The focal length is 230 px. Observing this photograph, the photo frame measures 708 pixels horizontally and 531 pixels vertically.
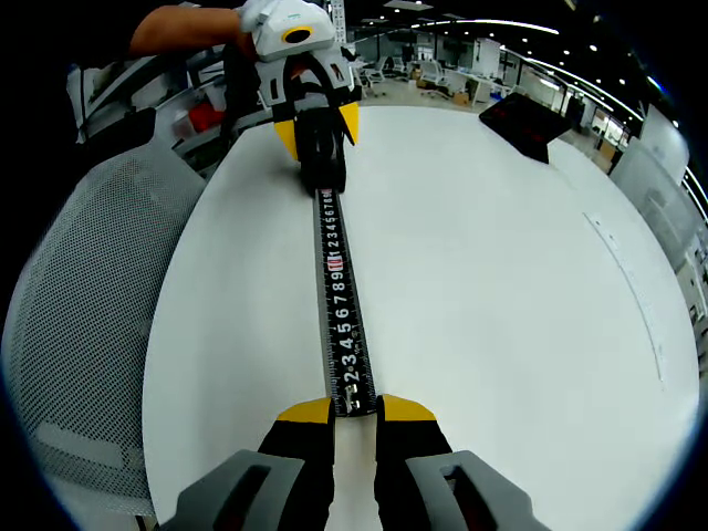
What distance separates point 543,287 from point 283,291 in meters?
0.221

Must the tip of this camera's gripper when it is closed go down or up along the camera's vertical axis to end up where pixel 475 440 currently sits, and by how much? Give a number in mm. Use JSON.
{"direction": "down", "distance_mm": 35}

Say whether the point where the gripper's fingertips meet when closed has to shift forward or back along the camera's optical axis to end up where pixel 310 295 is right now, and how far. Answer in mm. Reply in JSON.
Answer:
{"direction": "forward", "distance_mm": 41}

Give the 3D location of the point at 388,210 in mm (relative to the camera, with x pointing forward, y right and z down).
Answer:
(214, 31, -68)

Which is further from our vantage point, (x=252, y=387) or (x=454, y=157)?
(x=454, y=157)

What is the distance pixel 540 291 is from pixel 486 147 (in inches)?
11.17

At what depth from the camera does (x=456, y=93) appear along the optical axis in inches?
105.92

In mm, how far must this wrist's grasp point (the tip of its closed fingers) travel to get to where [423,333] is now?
53

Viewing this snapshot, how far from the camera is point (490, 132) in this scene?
0.357m

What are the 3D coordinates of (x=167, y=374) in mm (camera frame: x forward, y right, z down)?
(131, -150, 74)

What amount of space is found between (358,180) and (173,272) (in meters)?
0.227

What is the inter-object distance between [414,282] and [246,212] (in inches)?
7.53

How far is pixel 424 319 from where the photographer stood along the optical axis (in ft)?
0.501

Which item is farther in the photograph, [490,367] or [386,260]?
[386,260]

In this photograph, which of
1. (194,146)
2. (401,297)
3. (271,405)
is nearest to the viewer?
(271,405)

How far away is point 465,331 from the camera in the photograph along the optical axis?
145 mm

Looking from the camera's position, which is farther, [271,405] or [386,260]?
[386,260]

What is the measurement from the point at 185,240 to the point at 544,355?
14.43 inches

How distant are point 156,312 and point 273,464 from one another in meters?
0.204

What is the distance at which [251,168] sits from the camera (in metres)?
0.293

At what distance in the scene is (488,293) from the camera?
160 millimetres

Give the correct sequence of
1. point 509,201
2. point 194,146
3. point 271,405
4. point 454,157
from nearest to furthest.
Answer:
1. point 271,405
2. point 509,201
3. point 454,157
4. point 194,146

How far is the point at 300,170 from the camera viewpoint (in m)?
0.269

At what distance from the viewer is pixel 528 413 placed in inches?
4.25

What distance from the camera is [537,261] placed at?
0.174 m

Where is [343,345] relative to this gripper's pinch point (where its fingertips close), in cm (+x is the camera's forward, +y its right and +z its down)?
(0.8, -1.2, -2.4)

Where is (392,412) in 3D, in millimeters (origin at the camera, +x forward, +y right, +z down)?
(85, 15, 54)
